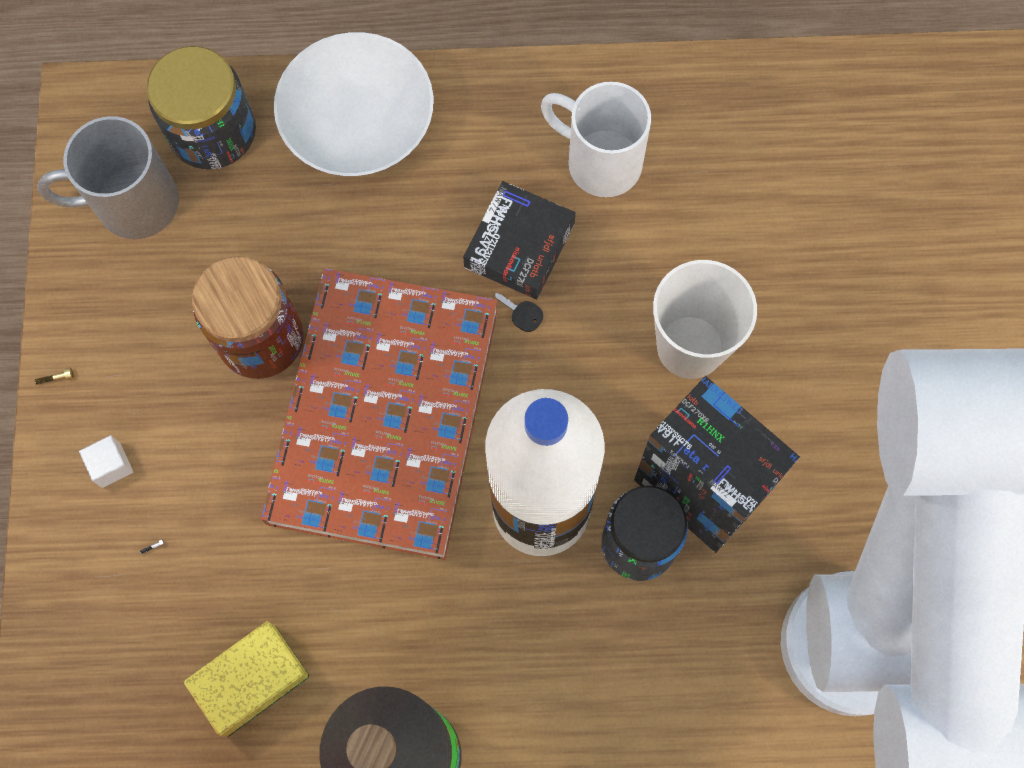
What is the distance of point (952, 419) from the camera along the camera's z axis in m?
0.79

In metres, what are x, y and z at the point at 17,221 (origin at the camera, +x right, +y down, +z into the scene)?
(-0.801, -0.263, 2.169)

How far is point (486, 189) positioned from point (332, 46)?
209 mm

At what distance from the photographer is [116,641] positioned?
1180mm

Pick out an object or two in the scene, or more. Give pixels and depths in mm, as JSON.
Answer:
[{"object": "bowl", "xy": [353, 104], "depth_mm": 1322}, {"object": "bolt", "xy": [57, 376], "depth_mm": 1241}]

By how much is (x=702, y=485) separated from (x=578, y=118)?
39.4cm

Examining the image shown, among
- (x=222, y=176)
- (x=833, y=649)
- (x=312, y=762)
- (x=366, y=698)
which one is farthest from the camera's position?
(x=222, y=176)

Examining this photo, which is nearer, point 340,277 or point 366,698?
point 366,698

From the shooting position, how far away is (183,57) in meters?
1.24

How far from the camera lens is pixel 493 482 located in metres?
1.01

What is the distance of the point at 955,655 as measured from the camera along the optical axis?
0.88 m

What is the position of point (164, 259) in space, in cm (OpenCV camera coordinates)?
(-33.3, -11.9, 128.2)

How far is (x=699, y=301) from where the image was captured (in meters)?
1.23

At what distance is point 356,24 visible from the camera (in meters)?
2.27

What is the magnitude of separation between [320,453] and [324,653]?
0.577ft

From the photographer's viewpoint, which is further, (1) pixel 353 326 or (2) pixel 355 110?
(2) pixel 355 110

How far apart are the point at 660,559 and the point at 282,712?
35.7cm

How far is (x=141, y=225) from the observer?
1263mm
